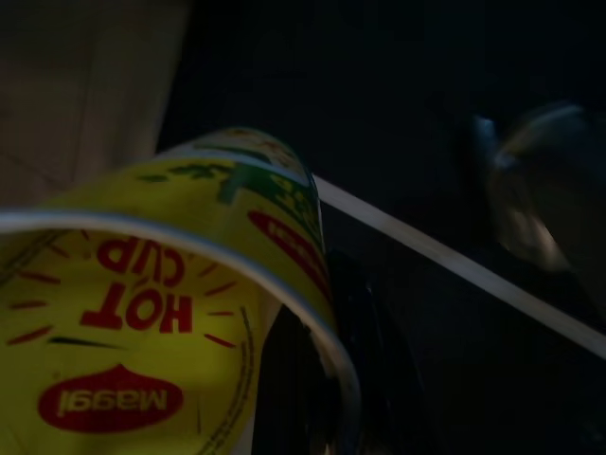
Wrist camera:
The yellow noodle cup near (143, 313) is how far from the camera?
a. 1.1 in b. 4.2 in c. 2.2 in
b
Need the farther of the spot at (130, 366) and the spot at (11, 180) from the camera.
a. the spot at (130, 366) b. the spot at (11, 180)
b
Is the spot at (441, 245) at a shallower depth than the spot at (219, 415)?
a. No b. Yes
a
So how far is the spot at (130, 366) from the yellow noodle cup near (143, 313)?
0.6 in.
